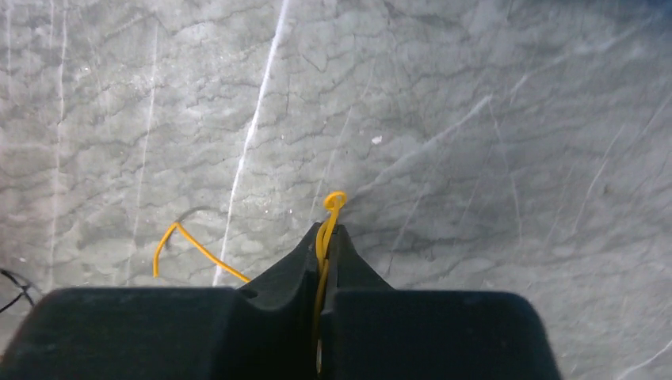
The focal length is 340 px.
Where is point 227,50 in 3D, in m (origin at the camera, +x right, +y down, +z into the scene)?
(-0.043, -0.052, 0.128)

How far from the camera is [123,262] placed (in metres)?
0.160

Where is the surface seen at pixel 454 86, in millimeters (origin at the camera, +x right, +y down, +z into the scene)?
(43, -39, 132)

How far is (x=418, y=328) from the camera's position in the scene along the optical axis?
31 mm

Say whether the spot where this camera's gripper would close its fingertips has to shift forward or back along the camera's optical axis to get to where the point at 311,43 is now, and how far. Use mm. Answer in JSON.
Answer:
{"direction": "back", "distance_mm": 23}

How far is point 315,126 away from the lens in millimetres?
137

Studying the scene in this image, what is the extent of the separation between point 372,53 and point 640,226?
141 mm

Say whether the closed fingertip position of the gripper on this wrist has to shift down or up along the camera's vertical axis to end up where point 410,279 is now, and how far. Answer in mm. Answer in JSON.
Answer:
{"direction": "down", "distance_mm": 24}

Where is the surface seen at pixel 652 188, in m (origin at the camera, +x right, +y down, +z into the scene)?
(0.133, 0.000, 0.145)

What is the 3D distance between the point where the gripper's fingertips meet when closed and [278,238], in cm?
2.4

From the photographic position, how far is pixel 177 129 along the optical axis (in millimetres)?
138

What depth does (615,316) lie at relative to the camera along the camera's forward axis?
169 mm

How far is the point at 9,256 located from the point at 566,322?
0.271m

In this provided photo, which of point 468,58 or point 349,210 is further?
point 349,210

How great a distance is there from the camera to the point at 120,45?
127 mm

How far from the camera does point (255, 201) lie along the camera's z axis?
0.149 meters

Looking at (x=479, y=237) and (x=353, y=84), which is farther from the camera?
(x=479, y=237)

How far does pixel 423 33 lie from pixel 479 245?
0.093 metres

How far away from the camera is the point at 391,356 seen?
0.029 m

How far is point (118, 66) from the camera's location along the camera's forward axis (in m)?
0.130

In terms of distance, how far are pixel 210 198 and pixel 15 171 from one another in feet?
0.272

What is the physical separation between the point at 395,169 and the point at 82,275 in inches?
6.16

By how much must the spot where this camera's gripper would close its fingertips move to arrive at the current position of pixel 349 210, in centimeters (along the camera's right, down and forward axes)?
(0.9, -0.9, 0.1)

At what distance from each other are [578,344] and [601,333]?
1.2cm

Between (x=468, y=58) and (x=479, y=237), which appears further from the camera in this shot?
(x=479, y=237)
